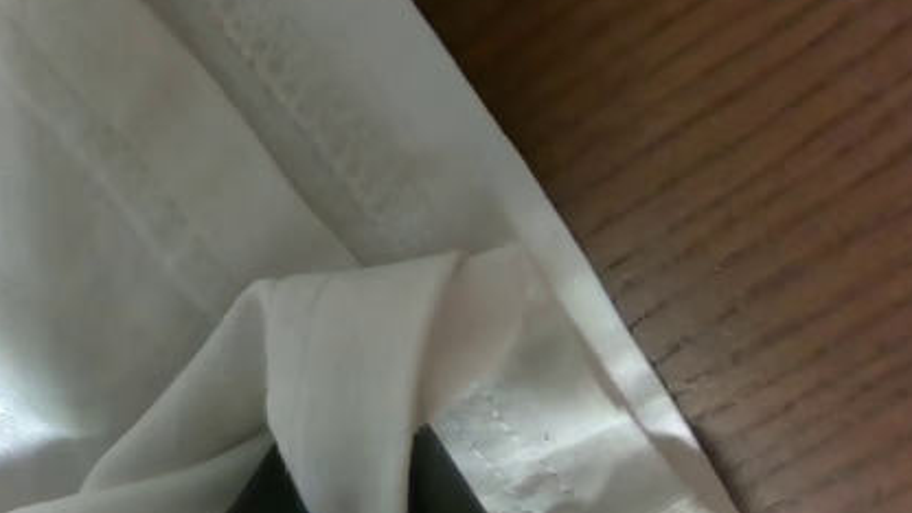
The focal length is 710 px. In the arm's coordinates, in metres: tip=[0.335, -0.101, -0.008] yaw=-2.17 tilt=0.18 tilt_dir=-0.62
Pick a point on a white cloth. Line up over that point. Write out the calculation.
White cloth: at (44, 115)
Where the gripper would land: (355, 479)
Error right in the image ≈ -0.038 m
Error up in the image ≈ 0.048 m
Image right, in the arm's axes = (cos(yaw), sin(yaw)) = (cos(-2.17), sin(-2.17)) = (-0.564, -0.826)
Image up, in the arm's axes = (-sin(yaw), cos(yaw)) = (0.826, -0.564)
Move = error right * image right + error up * image up = -0.038 * (-0.564, -0.826) + 0.048 * (0.826, -0.564) = (0.061, 0.004) m
Goal = tip + move = (0.335, -0.101) + (0.061, 0.004) = (0.396, -0.097) m
Length of the move = sqrt(0.061^2 + 0.004^2) = 0.061 m
Already lined up (within 0.02 m)? 0.061 >= 0.02, so no
